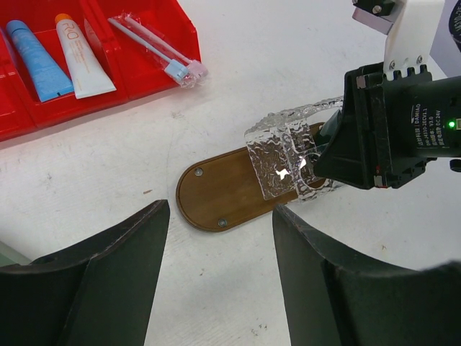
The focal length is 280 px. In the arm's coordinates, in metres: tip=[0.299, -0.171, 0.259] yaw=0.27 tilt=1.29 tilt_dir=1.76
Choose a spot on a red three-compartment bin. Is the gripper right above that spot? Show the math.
Red three-compartment bin: at (133, 71)
Spot straight below the gripper: (179, 259)
Gap right in the image ≈ -0.087 m
Gap up in the image ≈ 0.238 m
Image right, in the arm's axes = (cos(yaw), sin(yaw)) = (cos(0.27), sin(0.27)) = (0.964, 0.267)
Image up, in the arm's axes = (-sin(yaw), cos(yaw)) = (-0.267, 0.964)
Move = gap right * image right + gap up * image up = -0.087 * (0.964, 0.267) + 0.238 * (-0.267, 0.964) = (-0.147, 0.206) m
New position = tip + move = (0.299, -0.171) + (-0.147, 0.206) = (0.152, 0.035) m
Length of the move = sqrt((-0.147)^2 + 0.206^2) = 0.253 m
Lined up (within 0.02 m)? 0.253 >= 0.02, so no
